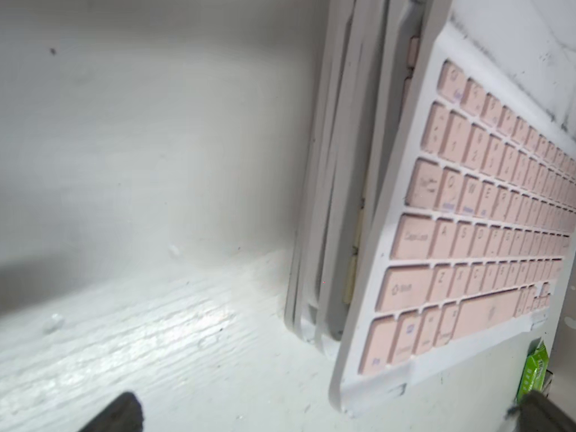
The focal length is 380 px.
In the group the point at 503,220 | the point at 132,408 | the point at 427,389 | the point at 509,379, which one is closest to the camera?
the point at 132,408

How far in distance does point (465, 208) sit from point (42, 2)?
148 mm

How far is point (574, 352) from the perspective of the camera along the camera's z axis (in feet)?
2.011

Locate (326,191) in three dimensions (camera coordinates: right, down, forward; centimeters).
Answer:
(1.5, -0.9, 14.3)

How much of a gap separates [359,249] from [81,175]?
0.089 metres

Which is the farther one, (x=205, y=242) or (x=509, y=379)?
(x=509, y=379)

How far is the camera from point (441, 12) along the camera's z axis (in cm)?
10.6

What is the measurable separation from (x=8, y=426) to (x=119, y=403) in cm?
5.0

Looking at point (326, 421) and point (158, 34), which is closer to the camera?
point (158, 34)

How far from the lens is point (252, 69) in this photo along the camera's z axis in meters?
0.131

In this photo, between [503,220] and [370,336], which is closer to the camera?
[370,336]

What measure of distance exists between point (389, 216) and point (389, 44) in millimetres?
51

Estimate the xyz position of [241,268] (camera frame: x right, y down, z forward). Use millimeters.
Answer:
(-17, 19, 153)

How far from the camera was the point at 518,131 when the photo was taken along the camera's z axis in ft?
0.519

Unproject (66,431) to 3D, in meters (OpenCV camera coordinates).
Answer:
(-0.068, 0.063, 0.130)

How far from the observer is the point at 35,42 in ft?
0.313

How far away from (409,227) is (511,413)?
53.2 cm

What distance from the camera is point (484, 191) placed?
0.154 meters

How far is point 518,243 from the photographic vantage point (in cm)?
19.9

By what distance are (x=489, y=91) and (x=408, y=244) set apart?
6.2cm

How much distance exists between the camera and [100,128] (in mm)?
109

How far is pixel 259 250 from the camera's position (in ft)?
0.513

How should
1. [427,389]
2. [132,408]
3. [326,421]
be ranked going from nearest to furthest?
[132,408], [326,421], [427,389]
